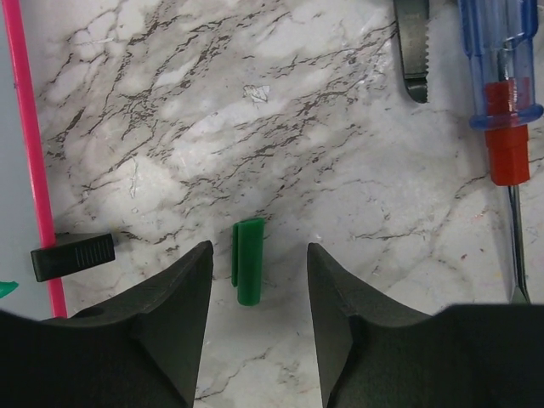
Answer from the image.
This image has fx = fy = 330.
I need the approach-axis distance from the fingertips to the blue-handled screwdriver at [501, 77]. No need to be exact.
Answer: 3 cm
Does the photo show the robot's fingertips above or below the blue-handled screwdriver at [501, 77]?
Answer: below
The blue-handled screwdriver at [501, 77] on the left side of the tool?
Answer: no
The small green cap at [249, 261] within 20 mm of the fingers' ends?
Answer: yes
